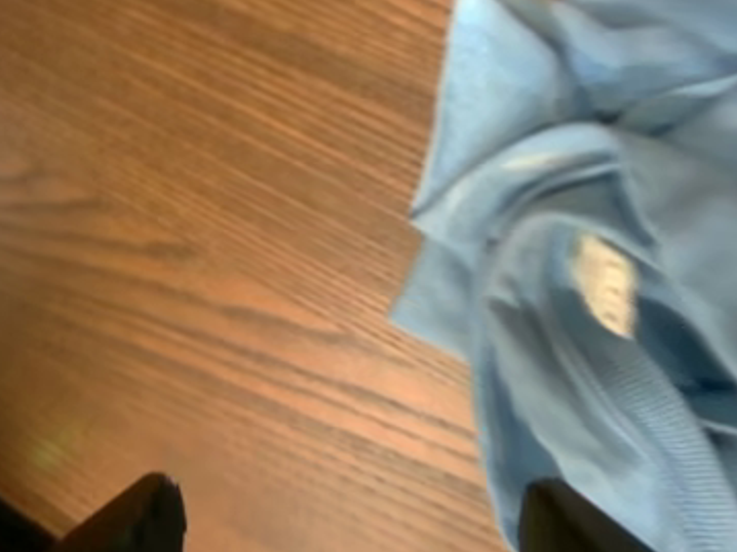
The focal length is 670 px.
For this image, determine the depth of pixel 278,226.
Answer:
245 millimeters
Is the distance from the camera to pixel 308,60 smaller than the distance from the camera to pixel 670,13?
Answer:
Nope
Which sits in front relative to the camera, pixel 481,46 or pixel 733,212?
Answer:
Pixel 733,212
Order pixel 442,325 and pixel 545,395 by distance to the camera: which is closest?
Answer:
Pixel 545,395
Estimate the distance that separates pixel 670,13 and pixel 481,46.
Answer:
47 millimeters
